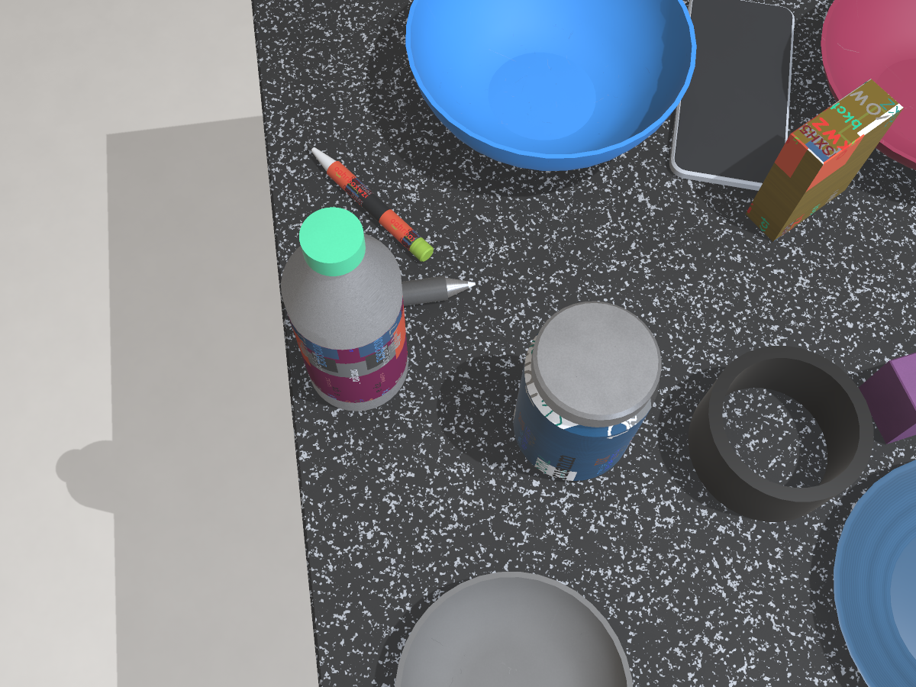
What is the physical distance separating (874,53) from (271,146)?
0.435 meters

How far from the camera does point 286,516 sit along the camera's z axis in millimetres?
1180

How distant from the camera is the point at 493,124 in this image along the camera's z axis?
2.161ft

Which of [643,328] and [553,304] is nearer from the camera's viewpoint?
[643,328]

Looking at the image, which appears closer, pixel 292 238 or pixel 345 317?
pixel 345 317

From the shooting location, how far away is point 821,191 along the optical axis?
0.604m

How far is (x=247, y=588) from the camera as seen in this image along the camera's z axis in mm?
1145

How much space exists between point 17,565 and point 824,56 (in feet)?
3.400

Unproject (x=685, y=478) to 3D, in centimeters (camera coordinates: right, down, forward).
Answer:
(13.5, 8.0, 56.6)

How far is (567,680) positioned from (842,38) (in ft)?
1.553

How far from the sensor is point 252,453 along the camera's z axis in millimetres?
1211

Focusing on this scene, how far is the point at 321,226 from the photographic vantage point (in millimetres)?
447

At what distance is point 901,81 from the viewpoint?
681mm

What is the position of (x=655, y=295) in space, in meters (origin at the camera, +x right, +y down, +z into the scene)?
(0.127, -0.031, 0.614)

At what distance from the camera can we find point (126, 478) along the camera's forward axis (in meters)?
1.195

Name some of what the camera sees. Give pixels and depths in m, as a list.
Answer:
- jar [585,389]: 0.471 m
- bottle [346,311]: 0.469 m

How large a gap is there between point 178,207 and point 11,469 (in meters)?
0.417

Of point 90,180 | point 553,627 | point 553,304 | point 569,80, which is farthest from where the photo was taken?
point 90,180
